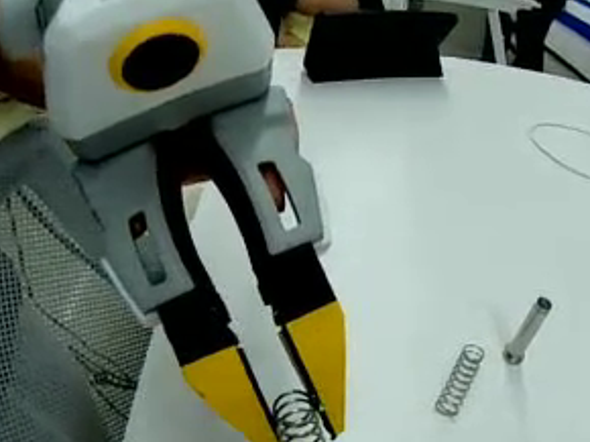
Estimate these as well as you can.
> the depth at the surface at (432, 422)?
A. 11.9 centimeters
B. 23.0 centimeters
B
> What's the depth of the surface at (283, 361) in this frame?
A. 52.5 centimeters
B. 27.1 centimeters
B
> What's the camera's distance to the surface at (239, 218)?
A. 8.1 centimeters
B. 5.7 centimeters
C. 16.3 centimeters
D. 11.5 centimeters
C
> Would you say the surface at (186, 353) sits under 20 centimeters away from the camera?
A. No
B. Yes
B
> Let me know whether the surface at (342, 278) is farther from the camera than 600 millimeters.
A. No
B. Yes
A
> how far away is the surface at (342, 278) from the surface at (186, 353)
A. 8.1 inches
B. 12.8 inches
A
